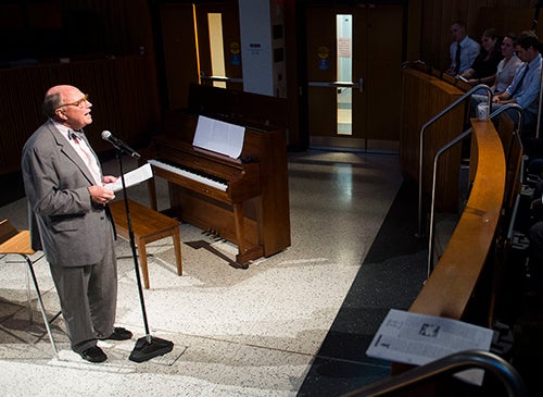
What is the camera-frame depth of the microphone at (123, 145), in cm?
367.6
